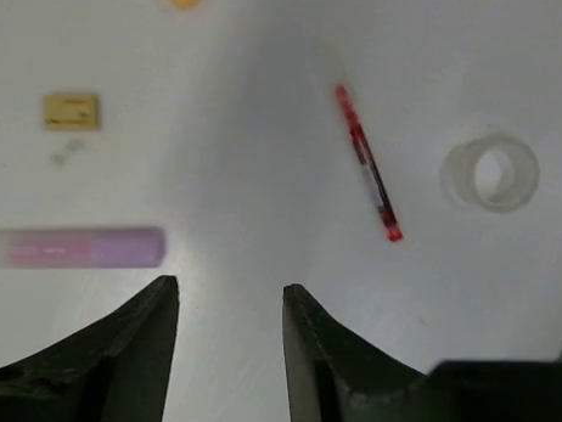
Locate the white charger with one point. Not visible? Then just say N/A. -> N/A
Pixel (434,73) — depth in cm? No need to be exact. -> 34
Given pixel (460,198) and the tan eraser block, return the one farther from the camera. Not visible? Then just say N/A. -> pixel (460,198)
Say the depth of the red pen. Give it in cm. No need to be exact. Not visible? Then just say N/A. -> 33
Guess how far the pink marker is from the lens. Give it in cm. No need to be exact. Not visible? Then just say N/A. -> 32
